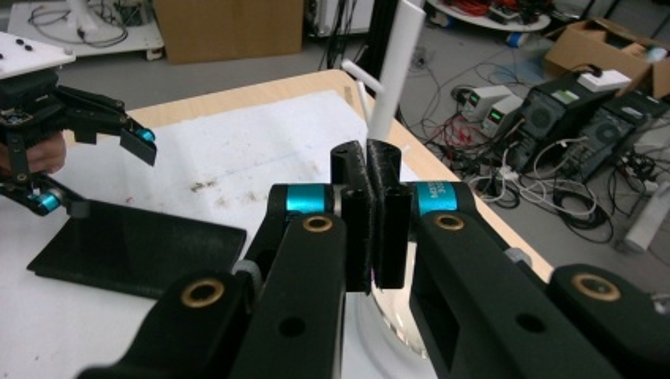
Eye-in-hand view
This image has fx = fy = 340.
- closer one? pixel x=443, y=46 / pixel x=128, y=98
- Pixel x=128, y=98
- closer one? pixel x=43, y=40 / pixel x=239, y=123
- Pixel x=239, y=123
- closer one? pixel x=285, y=82 / pixel x=329, y=359
- Pixel x=329, y=359
- Depth estimate for pixel x=575, y=259, please.
- 1.25 m
- Please give distance of pixel x=43, y=40 from pixel x=285, y=82.
- 1.71 m
